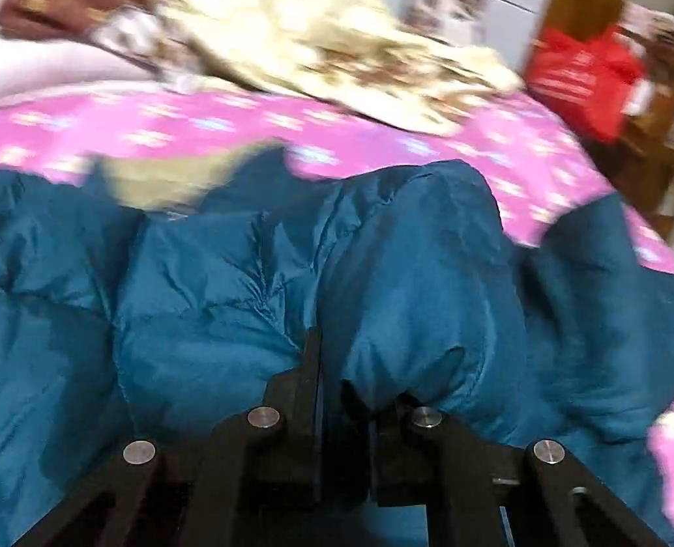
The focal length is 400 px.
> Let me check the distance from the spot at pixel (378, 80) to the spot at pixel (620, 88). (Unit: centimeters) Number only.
76.4
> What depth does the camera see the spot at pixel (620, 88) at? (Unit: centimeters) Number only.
83.3
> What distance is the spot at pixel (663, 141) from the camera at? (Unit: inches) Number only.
32.3
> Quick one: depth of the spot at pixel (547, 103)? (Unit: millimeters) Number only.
998
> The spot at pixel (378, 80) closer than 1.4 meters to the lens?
yep
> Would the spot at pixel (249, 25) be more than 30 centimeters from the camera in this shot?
yep
